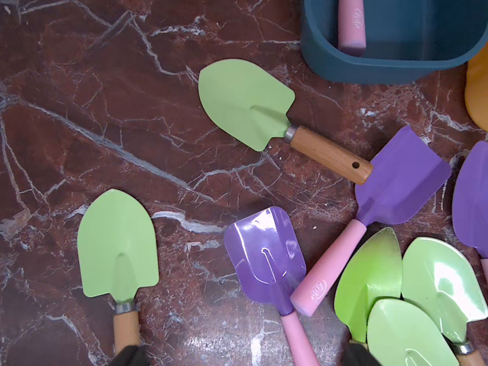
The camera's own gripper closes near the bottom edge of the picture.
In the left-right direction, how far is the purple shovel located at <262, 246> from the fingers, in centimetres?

Looks like 1.9 cm right.

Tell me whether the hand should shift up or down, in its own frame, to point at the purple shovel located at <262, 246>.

Shift down.

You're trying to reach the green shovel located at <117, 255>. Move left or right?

Left, that's it.

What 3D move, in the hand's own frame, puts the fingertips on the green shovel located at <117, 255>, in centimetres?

Go 12.5 cm left, 8.4 cm down and 16.5 cm forward.

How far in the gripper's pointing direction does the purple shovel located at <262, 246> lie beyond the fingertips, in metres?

About 0.162 m, forward only.

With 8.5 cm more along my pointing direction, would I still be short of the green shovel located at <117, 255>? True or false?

true

